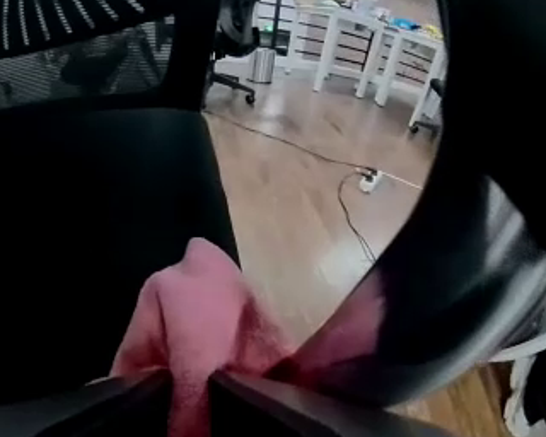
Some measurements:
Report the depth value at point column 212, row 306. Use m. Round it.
about 0.11 m
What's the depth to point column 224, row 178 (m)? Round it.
about 1.05 m
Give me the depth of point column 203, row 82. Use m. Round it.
about 0.32 m
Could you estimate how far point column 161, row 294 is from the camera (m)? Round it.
about 0.11 m
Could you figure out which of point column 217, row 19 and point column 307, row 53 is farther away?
point column 307, row 53
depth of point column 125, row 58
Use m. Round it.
about 0.26 m
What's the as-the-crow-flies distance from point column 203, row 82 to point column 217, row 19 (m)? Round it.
about 0.09 m
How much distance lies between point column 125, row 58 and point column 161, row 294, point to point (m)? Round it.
about 0.31 m
